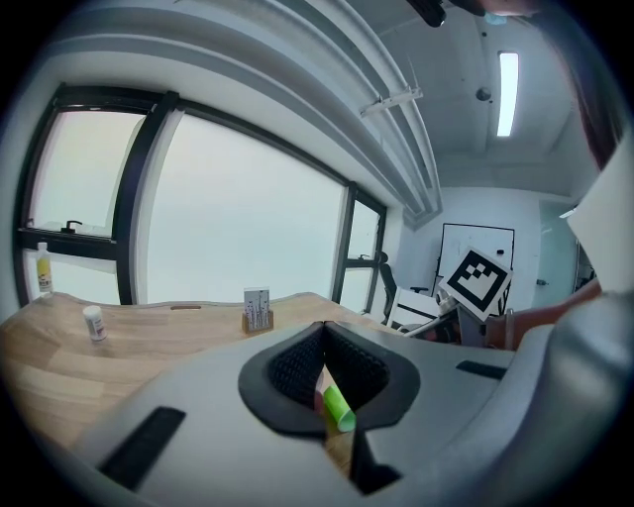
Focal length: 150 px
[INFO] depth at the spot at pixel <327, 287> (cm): 156.2
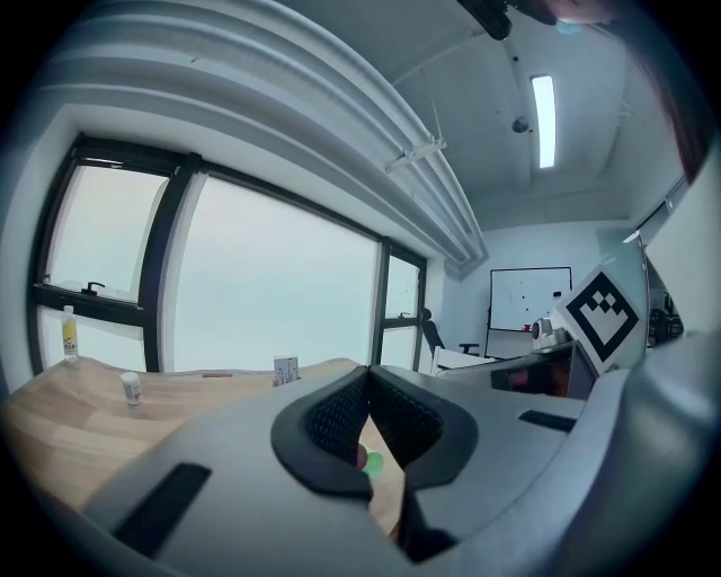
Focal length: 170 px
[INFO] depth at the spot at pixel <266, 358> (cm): 96.2
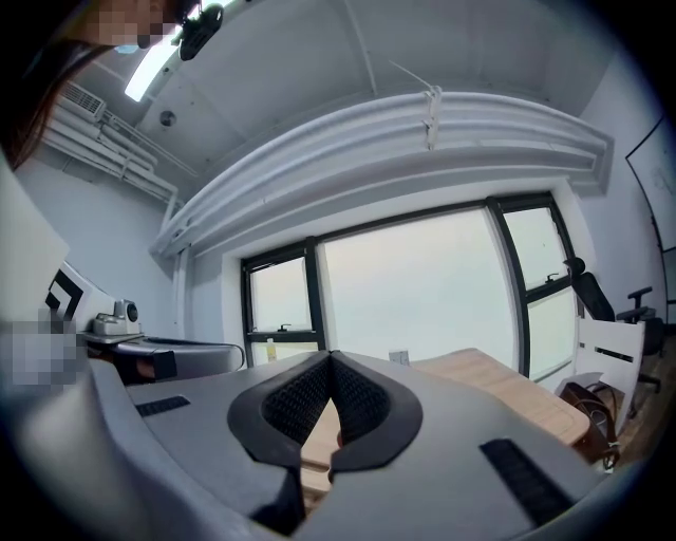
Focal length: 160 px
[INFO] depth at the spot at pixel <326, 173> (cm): 96.1
